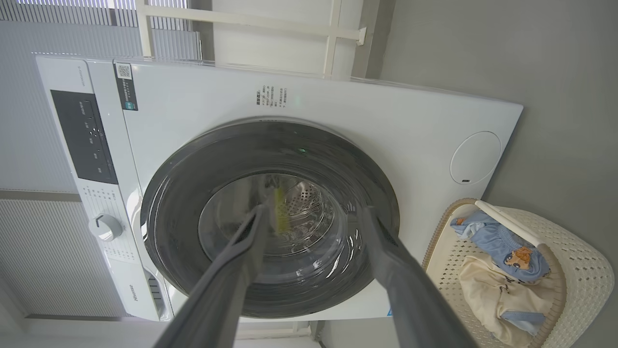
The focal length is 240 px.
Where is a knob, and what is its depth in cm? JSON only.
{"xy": [106, 228], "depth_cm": 39.8}
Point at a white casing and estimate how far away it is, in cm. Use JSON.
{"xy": [408, 123], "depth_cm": 39.3}
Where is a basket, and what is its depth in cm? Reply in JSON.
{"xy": [556, 240], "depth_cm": 30.7}
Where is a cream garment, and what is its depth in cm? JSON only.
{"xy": [496, 294], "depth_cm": 35.7}
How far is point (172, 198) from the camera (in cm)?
37.5
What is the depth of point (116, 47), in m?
1.05
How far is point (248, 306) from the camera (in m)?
0.47
